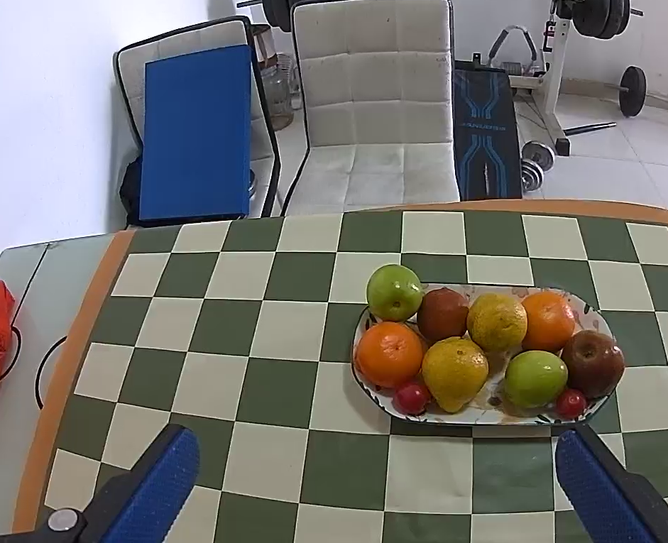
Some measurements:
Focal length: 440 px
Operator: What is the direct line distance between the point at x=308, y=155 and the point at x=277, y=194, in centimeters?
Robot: 14.3
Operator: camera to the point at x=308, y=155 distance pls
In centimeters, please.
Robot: 119.2
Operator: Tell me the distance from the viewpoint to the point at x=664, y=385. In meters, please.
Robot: 0.367
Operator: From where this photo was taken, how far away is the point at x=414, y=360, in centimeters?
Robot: 38.9
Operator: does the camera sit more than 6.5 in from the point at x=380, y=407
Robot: yes
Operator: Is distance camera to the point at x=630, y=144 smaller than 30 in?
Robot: no
